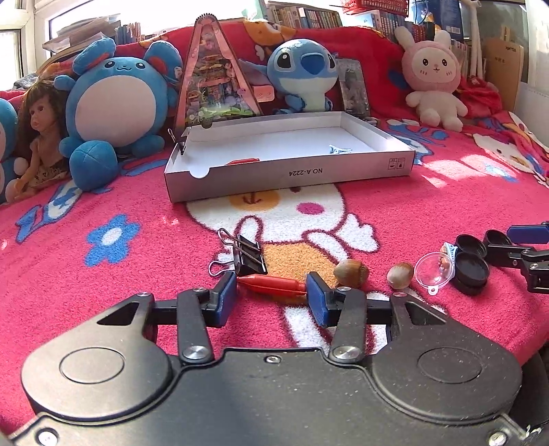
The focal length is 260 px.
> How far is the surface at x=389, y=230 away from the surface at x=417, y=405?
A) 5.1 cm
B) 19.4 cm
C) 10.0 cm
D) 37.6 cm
B) 19.4 cm
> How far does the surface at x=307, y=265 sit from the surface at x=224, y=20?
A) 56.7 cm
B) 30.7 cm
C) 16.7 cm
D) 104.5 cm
A) 56.7 cm
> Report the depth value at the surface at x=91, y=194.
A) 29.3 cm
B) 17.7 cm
A) 29.3 cm
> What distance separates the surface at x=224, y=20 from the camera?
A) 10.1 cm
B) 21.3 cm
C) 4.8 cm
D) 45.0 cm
D) 45.0 cm
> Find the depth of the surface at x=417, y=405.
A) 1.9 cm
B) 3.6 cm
B) 3.6 cm
